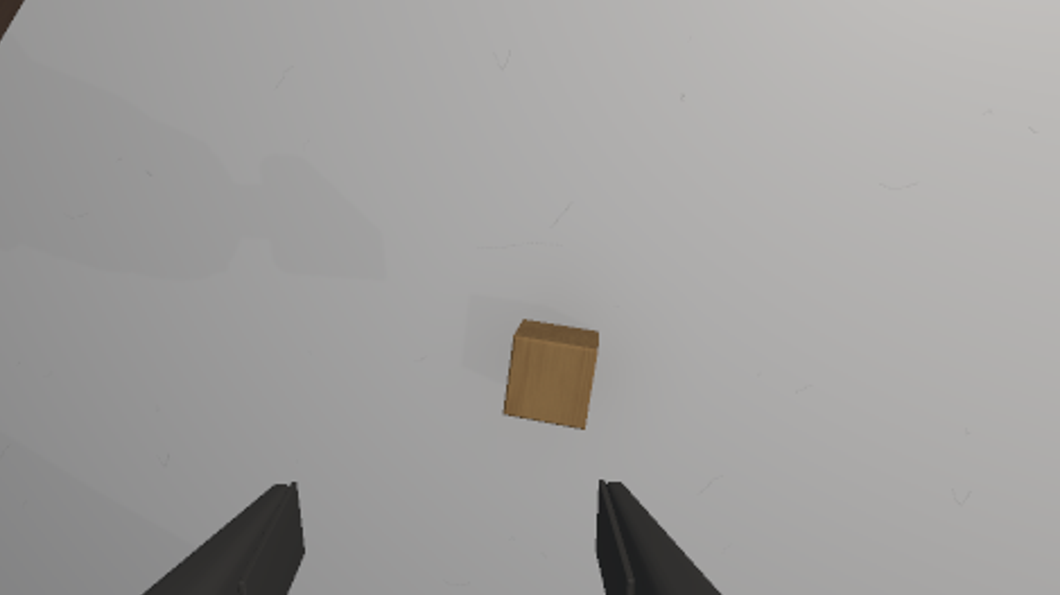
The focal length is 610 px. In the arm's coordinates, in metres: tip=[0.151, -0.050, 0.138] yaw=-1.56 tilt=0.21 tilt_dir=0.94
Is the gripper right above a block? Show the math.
Block: pixel (552, 374)
Where the gripper would land: (512, 381)
Offset right in the image ~ 0.014 m
Offset up in the image ~ 0.004 m
Image right, in the arm's axes = (cos(yaw), sin(yaw)) = (cos(-1.56), sin(-1.56)) = (0.011, -1.000)
Image up, in the arm's axes = (-sin(yaw), cos(yaw)) = (1.000, 0.011)
Move = offset right * image right + offset up * image up = 0.014 * (0.011, -1.000) + 0.004 * (1.000, 0.011) = (0.004, -0.014) m
New position = tip + move = (0.151, -0.050) + (0.004, -0.014) = (0.155, -0.064) m
Distance to move = sqrt(0.004**2 + (-0.014)**2) = 0.015 m
Lined up (within 0.02 m)? 0.015 < 0.02, so yes
